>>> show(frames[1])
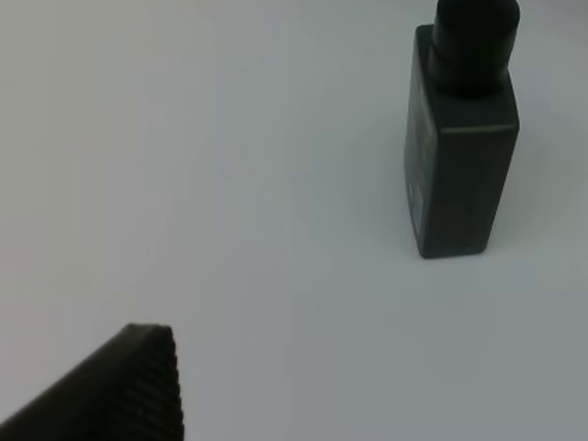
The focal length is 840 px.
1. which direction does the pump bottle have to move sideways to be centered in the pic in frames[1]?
left
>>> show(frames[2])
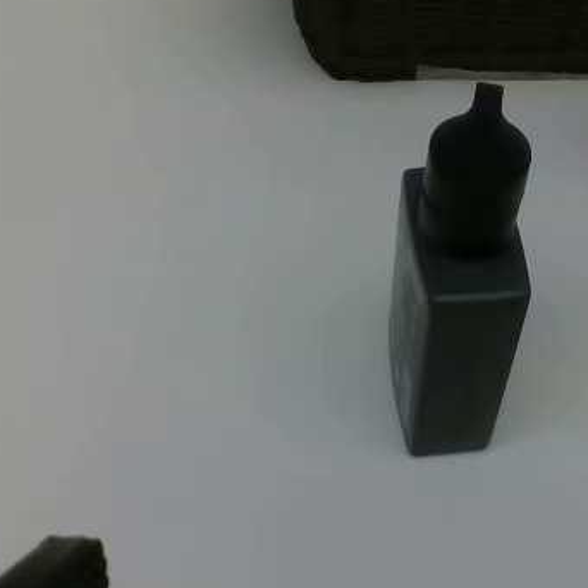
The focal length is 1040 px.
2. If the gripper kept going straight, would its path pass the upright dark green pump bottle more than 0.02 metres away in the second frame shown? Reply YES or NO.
YES
